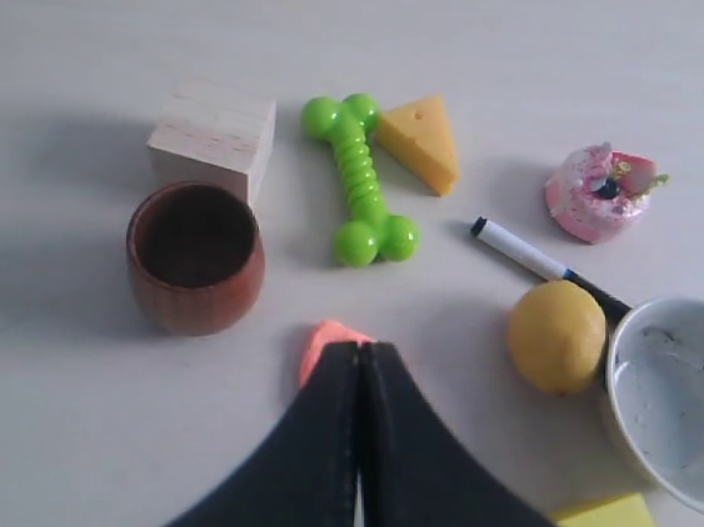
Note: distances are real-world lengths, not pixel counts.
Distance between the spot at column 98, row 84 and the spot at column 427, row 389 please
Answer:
313 millimetres.
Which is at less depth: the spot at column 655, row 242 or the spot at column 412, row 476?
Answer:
The spot at column 412, row 476.
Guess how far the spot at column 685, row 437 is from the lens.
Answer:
392 millimetres.
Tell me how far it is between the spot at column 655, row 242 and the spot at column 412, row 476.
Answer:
454 millimetres.
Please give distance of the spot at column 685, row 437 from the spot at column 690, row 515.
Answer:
45 millimetres.
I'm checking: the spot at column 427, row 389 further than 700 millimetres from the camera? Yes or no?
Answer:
No.
